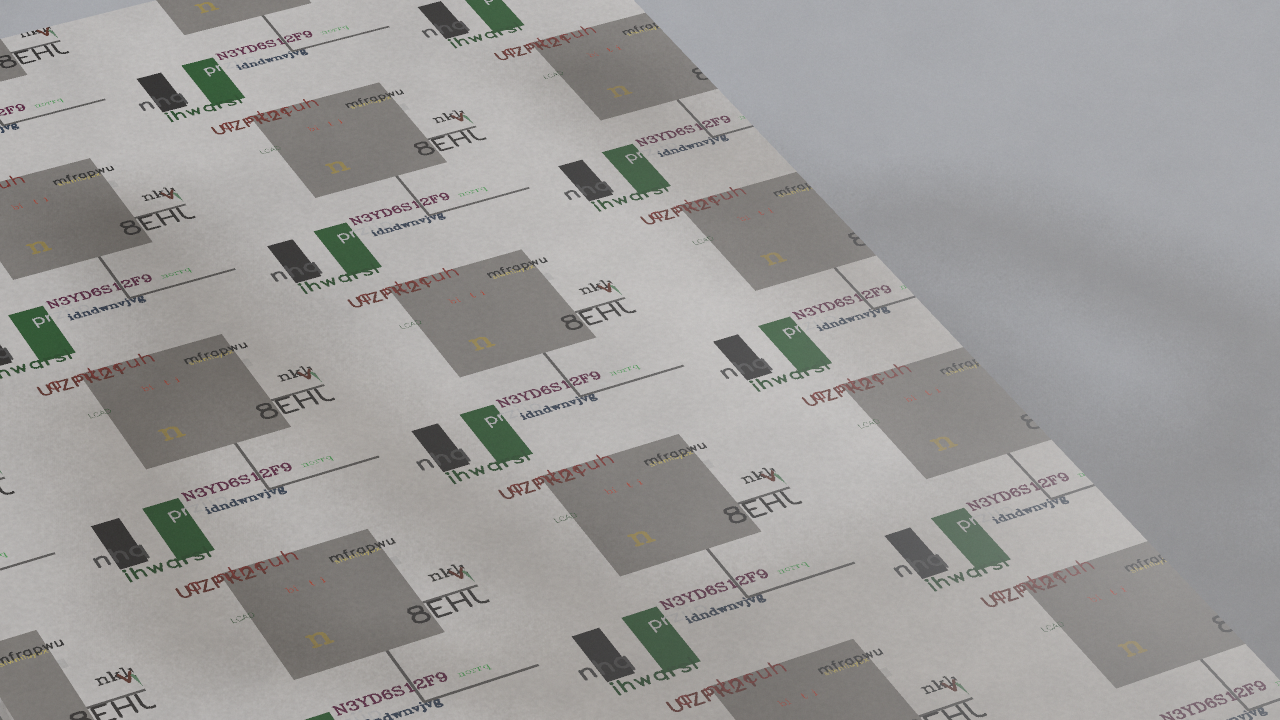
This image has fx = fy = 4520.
- range to the point at (1006,706): 0.62 m
- range to the point at (647,30): 0.75 m
- range to the point at (172,574): 0.63 m
- range to the point at (1016,90): 0.76 m
- range to the point at (236,249): 0.69 m
- range to the point at (248,9): 0.75 m
- the point at (1006,706)–the point at (1016,90) distance: 0.17 m
